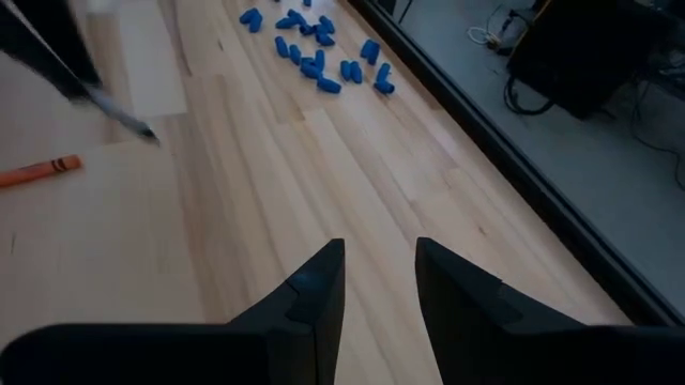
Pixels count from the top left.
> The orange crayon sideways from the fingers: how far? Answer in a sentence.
Measured left/right from the fingertips, the orange crayon sits 21.2 centimeters left.
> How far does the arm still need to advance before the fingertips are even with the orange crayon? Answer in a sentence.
The approach depth from the fingertips to the orange crayon is about 12.5 centimeters.
